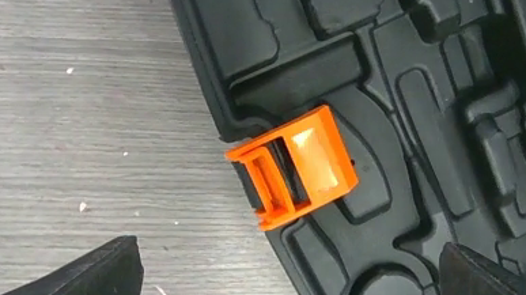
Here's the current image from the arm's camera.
Can I get the width of the orange latch at (313, 140)? -> 1.6 inches
Please tell me the depth of the case at (509, 27) as seen from the camera. -> 9.6 inches
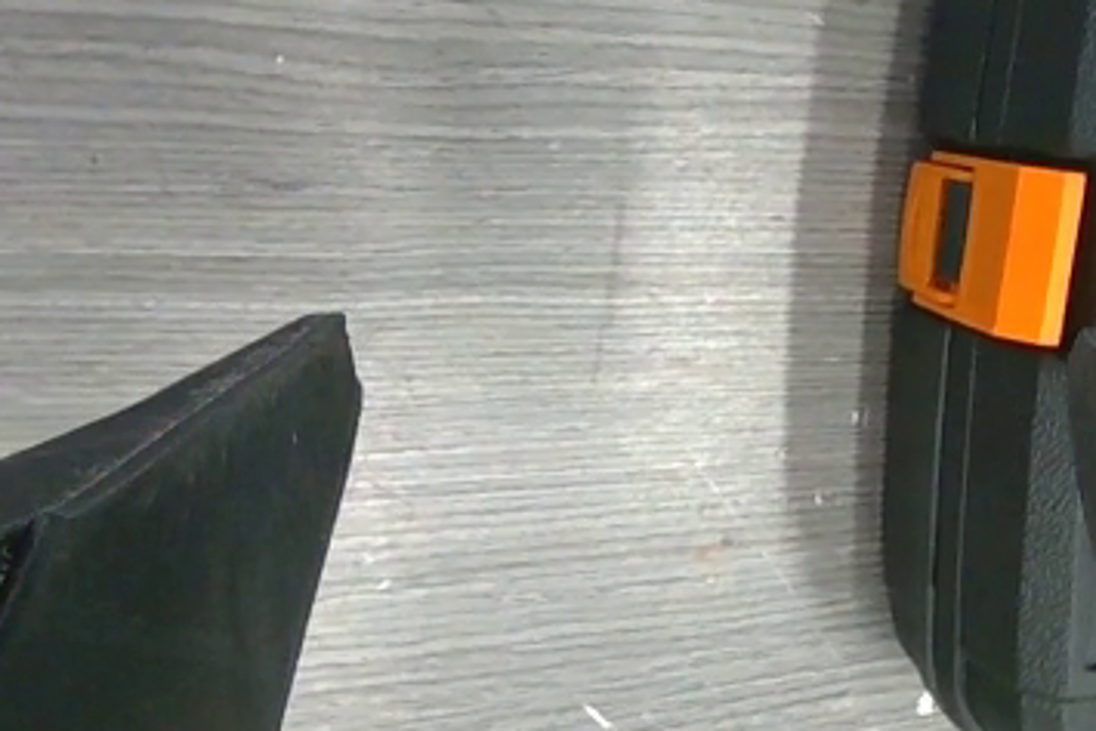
Please tell me the depth of the orange latch at (989, 226) as seen from the camera. -> 10.1 inches
